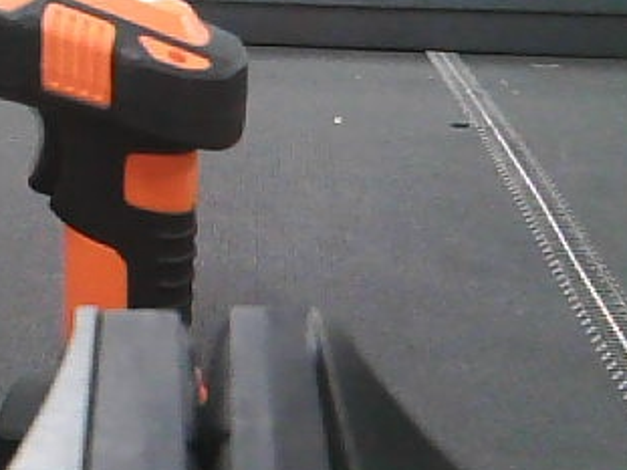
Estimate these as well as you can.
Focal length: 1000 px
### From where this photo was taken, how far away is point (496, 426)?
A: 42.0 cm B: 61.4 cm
A: 42.0 cm

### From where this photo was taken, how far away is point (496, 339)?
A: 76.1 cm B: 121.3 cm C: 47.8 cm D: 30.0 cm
C: 47.8 cm

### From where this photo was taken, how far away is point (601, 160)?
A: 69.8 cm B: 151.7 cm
A: 69.8 cm

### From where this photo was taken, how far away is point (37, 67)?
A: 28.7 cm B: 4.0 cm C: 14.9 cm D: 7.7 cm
A: 28.7 cm

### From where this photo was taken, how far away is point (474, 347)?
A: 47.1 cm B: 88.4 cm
A: 47.1 cm

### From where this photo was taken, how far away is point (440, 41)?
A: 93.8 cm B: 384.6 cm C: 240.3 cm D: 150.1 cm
A: 93.8 cm

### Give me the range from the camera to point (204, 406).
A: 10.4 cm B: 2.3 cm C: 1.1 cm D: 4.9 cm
A: 10.4 cm

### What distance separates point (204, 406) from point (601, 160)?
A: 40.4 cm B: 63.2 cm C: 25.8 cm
B: 63.2 cm

